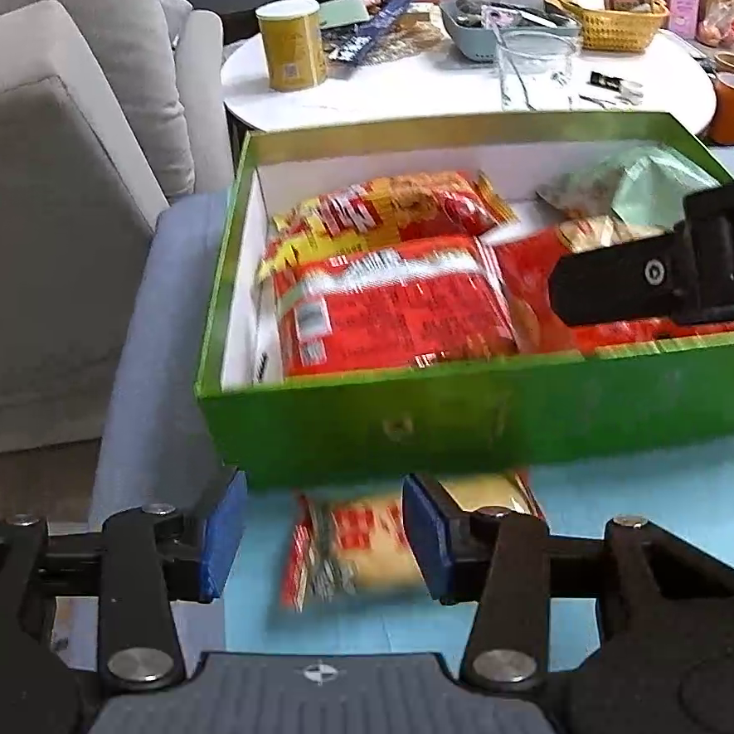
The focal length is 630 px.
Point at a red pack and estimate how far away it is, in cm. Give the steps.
Location: (405, 304)
Opposite edges: (279, 320), (500, 293)
Apparent size = sqrt((500 - 279)^2 + (320 - 293)^2) = 223 px
Actual size: about 9.7 cm
Distance from the camera = focal length * actual size / apparent size = 630 * 9.7 / 223 = 27.4 cm
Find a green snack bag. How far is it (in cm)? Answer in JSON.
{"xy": [640, 185], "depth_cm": 27.1}
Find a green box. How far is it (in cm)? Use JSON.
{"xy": [529, 410], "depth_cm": 22.5}
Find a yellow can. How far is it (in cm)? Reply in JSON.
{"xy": [289, 24], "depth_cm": 74.3}
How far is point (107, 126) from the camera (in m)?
0.394
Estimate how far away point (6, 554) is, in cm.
8.5
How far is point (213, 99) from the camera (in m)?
0.745
